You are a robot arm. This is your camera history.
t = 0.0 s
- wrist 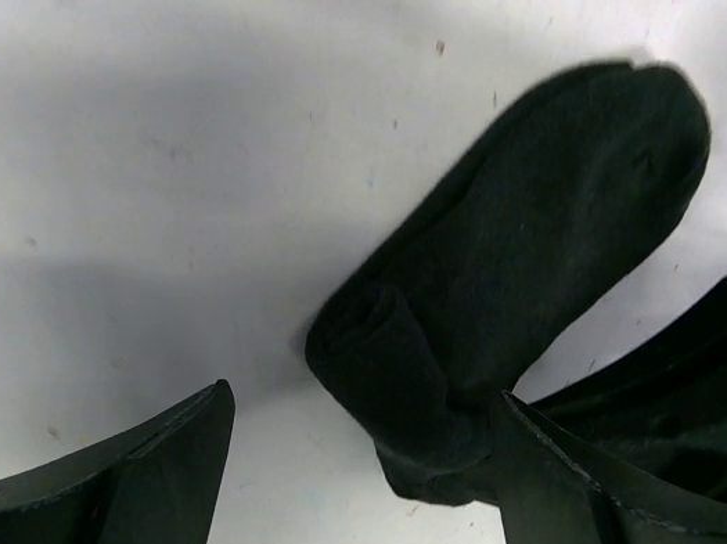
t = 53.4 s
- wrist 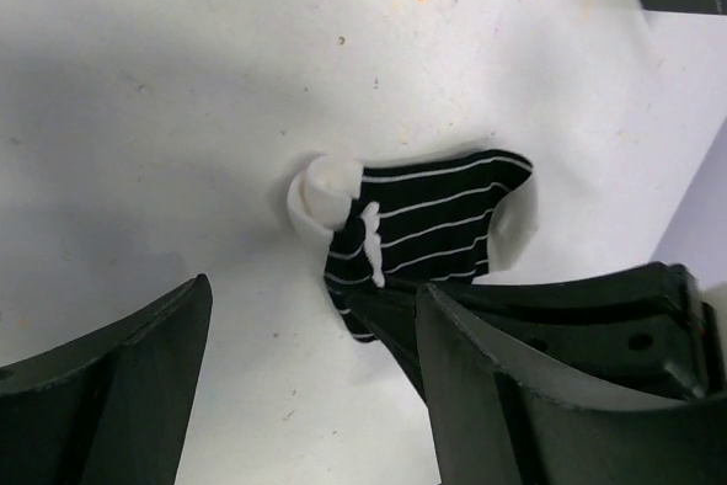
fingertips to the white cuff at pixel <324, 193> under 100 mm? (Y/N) Y
